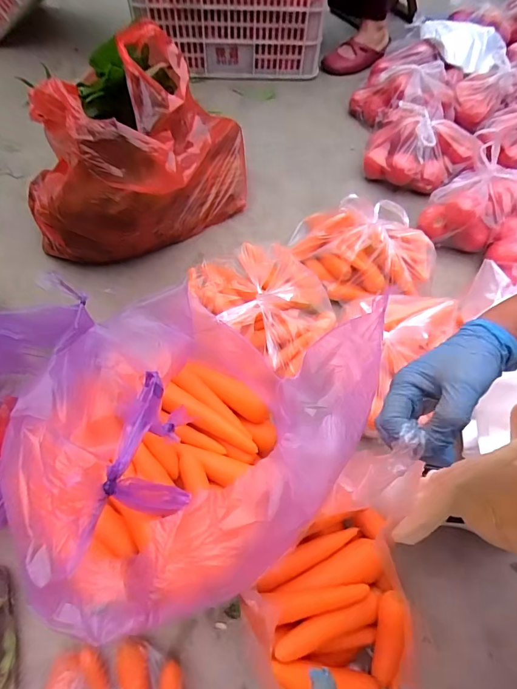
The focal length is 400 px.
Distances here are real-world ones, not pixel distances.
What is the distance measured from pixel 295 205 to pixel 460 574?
76.1 centimetres

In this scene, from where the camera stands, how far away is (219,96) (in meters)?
1.10

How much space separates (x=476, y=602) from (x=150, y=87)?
903 millimetres

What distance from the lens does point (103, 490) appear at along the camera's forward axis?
0.30 metres

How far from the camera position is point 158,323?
1.360 ft

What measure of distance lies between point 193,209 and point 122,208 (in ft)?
0.68

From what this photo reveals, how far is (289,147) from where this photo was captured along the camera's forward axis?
1.03 meters

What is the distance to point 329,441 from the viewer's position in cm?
33.3

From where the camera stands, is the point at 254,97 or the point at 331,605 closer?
the point at 331,605

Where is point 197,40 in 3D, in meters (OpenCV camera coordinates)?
(-0.160, -0.797, 1.059)

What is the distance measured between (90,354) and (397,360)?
0.43 metres

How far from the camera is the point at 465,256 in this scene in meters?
0.83

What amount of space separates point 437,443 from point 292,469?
110mm

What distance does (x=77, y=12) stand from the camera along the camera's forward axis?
127.1 cm

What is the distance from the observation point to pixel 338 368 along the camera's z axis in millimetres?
421

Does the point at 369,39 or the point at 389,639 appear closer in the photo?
the point at 389,639

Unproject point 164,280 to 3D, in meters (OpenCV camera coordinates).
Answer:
(-0.180, -0.123, 0.777)

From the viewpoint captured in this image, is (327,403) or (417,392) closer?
(417,392)

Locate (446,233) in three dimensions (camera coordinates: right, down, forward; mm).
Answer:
(368, -217, 791)

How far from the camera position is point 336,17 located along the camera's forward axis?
3.685 ft

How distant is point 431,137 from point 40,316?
818mm

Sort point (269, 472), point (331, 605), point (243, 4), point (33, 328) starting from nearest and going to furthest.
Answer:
point (269, 472)
point (331, 605)
point (33, 328)
point (243, 4)

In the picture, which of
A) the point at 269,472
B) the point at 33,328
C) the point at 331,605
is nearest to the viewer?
the point at 269,472
